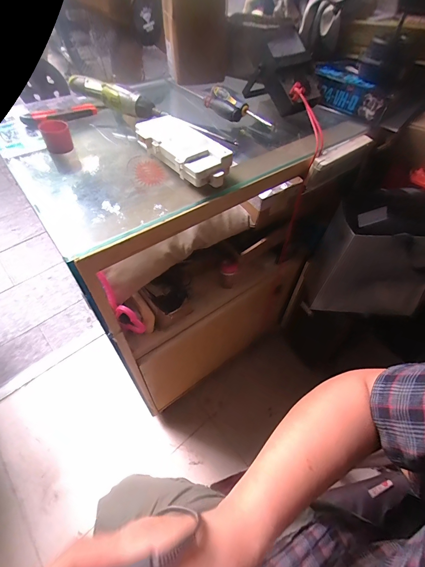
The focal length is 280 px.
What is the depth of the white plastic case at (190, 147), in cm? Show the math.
Opposite edges: (136, 122), (224, 177)
Actual span ~ 17.1 cm
Span in the image = sqrt((224 - 136)**2 + (177 - 122)**2) = 104 px
Distance = focal length * actual span / span in the image = 280 * 17.1 / 104 = 46.0 cm
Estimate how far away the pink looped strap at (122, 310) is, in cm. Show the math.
Opposite edges: (97, 273), (140, 334)
Actual span ~ 14.9 cm
Span in the image = sqrt((140 - 97)**2 + (334 - 273)**2) = 75 px
Distance = focal length * actual span / span in the image = 280 * 14.9 / 75 = 55.6 cm
